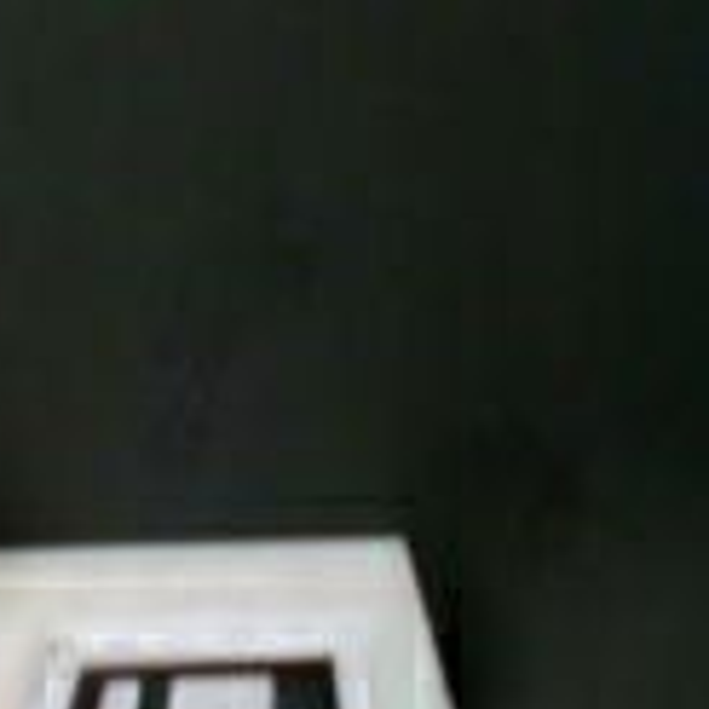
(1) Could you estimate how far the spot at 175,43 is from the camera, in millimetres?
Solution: 79 mm
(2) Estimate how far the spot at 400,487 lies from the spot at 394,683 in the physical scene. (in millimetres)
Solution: 19 mm
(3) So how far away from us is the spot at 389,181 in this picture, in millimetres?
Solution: 82 mm
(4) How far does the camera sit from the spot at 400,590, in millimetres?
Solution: 79 mm
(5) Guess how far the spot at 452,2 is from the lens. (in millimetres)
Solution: 80 mm
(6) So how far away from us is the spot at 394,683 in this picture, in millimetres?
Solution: 68 mm
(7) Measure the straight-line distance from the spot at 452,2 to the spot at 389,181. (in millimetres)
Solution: 10 mm
